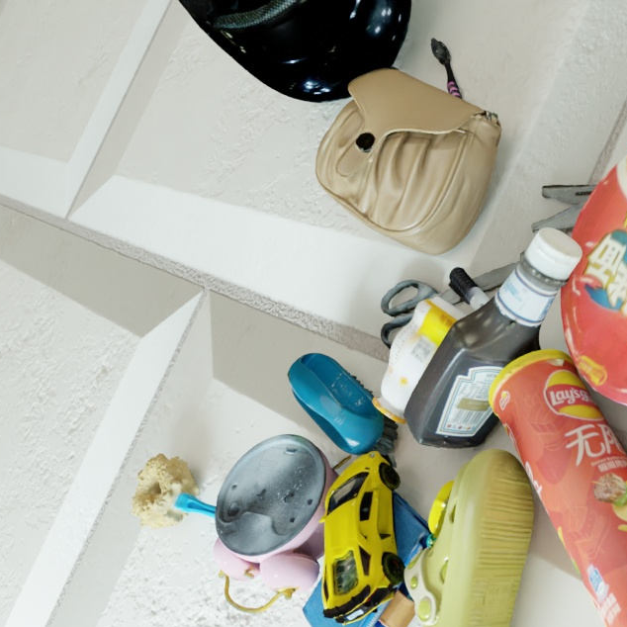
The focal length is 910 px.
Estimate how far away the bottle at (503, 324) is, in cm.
68.4
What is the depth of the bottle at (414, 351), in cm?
77.4
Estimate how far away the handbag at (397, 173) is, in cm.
86.3
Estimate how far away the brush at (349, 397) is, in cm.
82.8
